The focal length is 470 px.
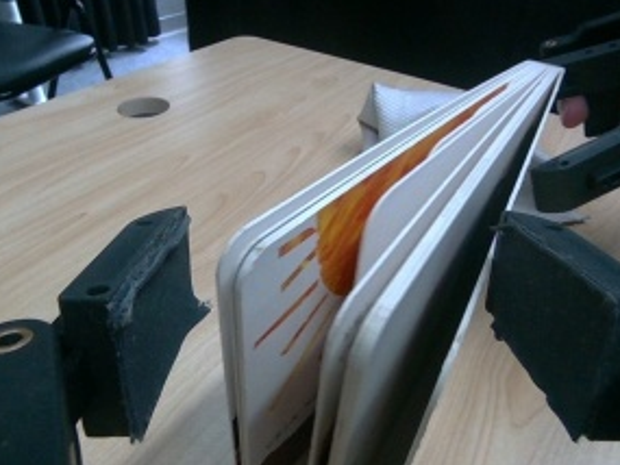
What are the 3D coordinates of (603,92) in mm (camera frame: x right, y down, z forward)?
(155, -74, 251)

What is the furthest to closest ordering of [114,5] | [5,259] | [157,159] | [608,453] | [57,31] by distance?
[114,5], [57,31], [157,159], [5,259], [608,453]

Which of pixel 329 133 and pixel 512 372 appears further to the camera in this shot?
pixel 329 133

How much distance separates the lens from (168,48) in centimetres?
234.5

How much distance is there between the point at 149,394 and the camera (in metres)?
0.078

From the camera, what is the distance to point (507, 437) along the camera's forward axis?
20.5cm

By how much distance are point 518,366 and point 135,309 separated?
0.704ft

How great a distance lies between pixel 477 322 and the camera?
0.257 metres

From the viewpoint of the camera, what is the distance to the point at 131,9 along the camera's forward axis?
7.319ft

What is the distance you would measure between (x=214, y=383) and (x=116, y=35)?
2.413 m

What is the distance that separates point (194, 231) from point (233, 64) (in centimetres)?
31.9

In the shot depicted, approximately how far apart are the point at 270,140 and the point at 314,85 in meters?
0.135

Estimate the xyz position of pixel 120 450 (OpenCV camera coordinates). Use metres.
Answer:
(-0.078, 0.090, 0.192)

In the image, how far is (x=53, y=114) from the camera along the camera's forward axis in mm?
432

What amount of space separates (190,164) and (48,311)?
165mm

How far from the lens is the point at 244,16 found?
1.414 meters

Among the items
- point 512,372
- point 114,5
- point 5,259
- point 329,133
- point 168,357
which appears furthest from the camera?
point 114,5

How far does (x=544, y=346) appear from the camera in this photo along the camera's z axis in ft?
0.272

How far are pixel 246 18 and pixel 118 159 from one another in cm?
120.1

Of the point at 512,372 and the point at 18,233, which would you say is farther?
the point at 18,233

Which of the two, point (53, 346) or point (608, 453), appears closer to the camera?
point (53, 346)

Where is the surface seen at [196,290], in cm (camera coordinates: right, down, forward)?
(-6.4, 3.2, 26.4)

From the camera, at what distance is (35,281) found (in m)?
0.263
